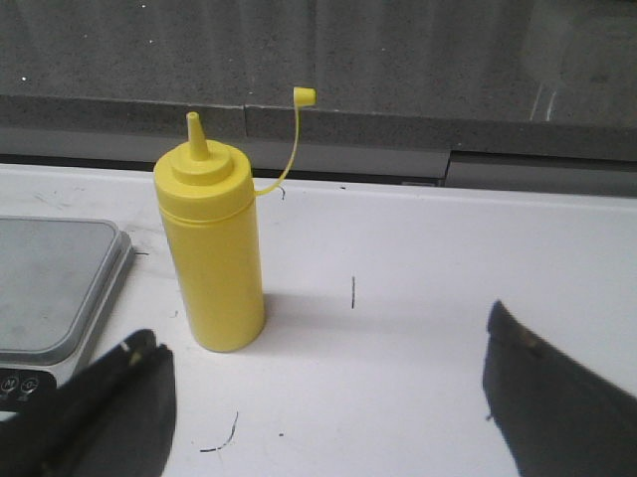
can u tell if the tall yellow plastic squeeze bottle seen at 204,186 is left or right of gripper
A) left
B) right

A

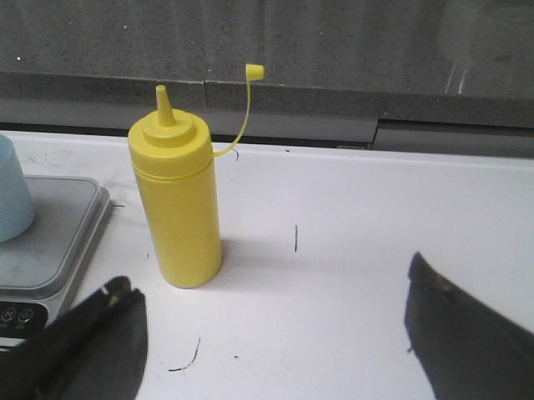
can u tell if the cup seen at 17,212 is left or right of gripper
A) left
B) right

A

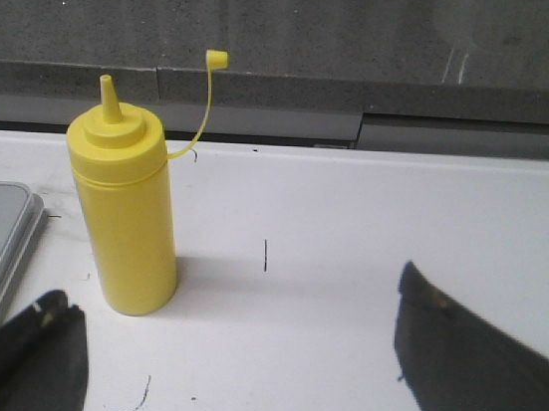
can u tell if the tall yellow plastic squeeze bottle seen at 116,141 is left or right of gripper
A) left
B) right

A

